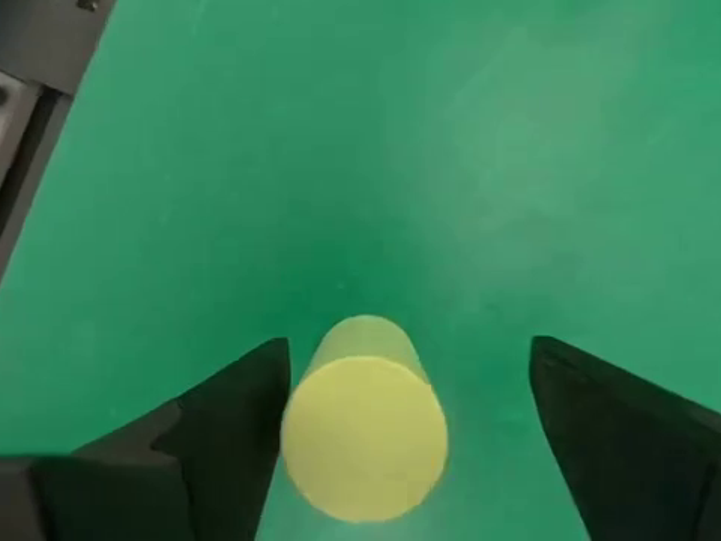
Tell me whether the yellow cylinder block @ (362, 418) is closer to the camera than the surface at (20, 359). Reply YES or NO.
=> YES
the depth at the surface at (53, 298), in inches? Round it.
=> That's 6 in.
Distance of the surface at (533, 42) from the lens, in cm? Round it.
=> Roughly 15 cm from the viewpoint.
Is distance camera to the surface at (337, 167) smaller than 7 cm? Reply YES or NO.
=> NO
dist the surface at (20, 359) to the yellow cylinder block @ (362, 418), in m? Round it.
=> Roughly 0.14 m in a straight line.
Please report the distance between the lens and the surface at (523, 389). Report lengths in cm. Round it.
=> The camera is 15 cm from the surface at (523, 389).
